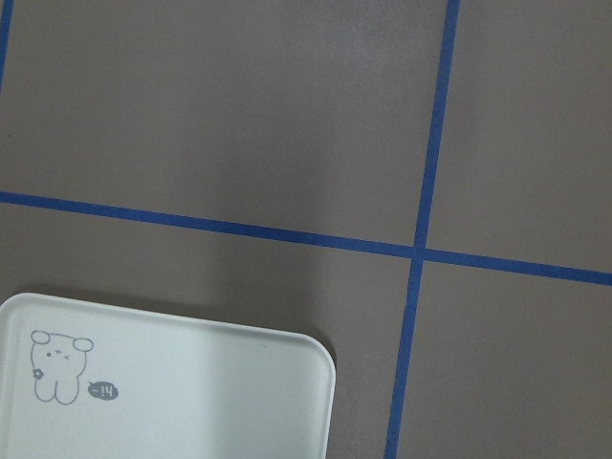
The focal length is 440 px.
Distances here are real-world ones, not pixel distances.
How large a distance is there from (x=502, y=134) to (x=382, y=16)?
14.2 centimetres

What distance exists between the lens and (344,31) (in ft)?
1.25

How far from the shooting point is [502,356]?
0.37m

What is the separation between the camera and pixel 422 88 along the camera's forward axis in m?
0.38

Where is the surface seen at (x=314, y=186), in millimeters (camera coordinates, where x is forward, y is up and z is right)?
(382, 35, 7)

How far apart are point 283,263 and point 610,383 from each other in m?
0.29

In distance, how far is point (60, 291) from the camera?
40.1cm

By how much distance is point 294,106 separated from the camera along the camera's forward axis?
384 millimetres

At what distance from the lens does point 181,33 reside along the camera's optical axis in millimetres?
392

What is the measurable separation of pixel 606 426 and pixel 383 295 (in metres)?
0.21

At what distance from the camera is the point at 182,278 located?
0.39m

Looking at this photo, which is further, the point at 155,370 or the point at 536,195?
the point at 155,370

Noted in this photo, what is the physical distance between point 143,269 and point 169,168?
3.65 inches

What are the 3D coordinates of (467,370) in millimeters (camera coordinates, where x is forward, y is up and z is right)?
(372, -120, 136)

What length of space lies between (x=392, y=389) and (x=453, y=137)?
22.1 centimetres

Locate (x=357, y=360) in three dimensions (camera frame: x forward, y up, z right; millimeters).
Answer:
(379, -114, 44)

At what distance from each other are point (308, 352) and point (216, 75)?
255 millimetres

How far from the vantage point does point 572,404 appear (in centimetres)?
36.5

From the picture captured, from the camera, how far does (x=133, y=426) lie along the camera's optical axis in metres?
0.39

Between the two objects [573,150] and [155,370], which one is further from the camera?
[155,370]
